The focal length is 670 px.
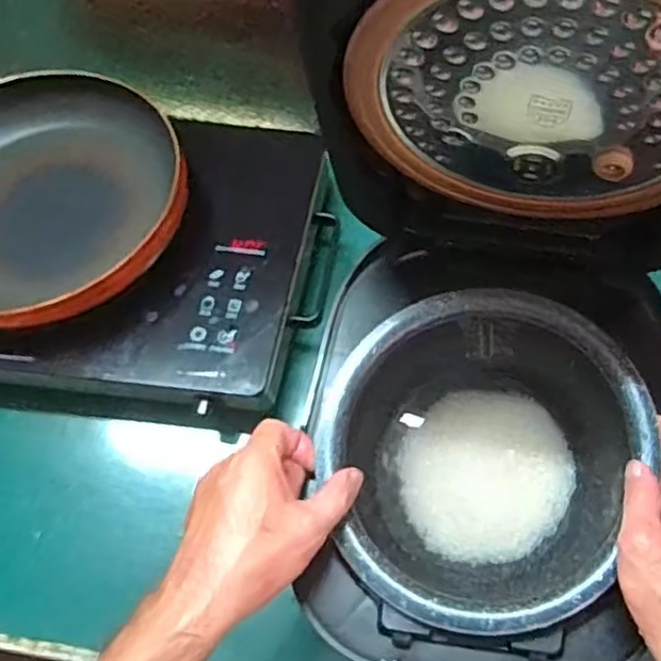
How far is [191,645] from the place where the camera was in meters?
0.375

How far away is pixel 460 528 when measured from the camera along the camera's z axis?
53.8cm

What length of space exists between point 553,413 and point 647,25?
0.342 m

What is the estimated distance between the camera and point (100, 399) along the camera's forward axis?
718 millimetres

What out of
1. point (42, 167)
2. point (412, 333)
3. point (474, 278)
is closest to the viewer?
point (412, 333)

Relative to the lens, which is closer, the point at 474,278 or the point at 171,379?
the point at 474,278

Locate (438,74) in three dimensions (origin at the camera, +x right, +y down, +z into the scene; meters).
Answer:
(0.063, -0.142, 0.365)

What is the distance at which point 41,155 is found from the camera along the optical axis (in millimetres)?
800

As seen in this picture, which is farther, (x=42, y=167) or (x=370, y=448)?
(x=42, y=167)

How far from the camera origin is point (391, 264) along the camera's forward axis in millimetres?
553

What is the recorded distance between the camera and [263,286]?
2.276 ft

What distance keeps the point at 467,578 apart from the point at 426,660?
0.111 meters

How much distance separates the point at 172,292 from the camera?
71.6cm

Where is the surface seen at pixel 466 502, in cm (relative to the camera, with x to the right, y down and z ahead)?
(11.7, 14.3, 54.4)

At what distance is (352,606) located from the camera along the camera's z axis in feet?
1.483

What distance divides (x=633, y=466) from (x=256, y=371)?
0.362 metres

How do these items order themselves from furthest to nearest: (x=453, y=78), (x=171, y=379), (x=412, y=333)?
1. (x=171, y=379)
2. (x=412, y=333)
3. (x=453, y=78)

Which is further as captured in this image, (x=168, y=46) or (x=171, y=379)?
(x=168, y=46)

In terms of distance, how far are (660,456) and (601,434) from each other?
0.116 metres

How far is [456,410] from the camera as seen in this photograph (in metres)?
0.572

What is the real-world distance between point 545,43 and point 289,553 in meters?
0.315

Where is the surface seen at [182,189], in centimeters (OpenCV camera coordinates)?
(-13.5, -13.9, 69.9)

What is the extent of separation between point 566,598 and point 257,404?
354mm
